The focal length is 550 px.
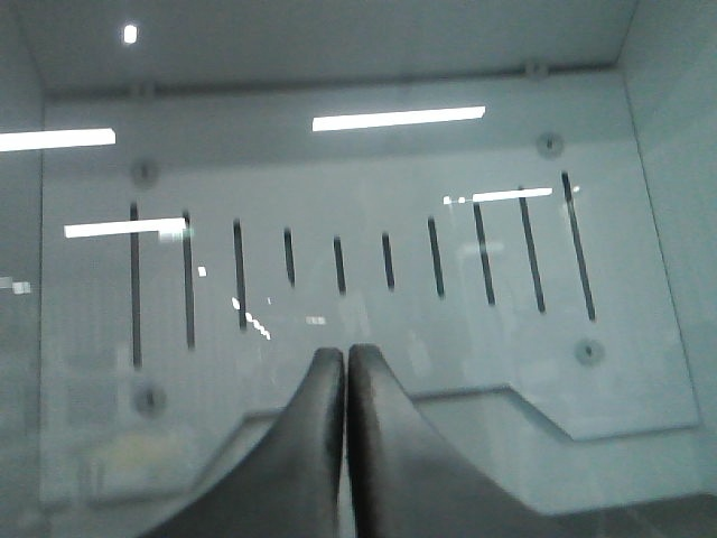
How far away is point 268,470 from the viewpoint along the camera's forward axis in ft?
0.24

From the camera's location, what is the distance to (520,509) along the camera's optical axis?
63 mm

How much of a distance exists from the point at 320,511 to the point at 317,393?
0.104 feet

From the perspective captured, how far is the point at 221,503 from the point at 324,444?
0.02 m

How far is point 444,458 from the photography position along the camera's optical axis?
76 millimetres

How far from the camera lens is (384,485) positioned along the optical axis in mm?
68

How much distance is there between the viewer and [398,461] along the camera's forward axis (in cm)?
7.4

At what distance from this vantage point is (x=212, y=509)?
0.206ft

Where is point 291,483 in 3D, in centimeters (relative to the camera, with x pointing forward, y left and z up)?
(6.9, 0.6, -2.9)

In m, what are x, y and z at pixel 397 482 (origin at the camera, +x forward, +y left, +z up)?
(0.069, -0.007, -0.029)

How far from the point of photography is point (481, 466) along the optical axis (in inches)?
48.21

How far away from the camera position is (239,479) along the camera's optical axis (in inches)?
2.78

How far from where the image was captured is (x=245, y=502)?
0.06 metres

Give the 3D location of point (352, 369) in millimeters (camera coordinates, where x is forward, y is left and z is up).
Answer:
(104, -2, -23)

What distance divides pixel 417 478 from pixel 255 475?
2.0cm
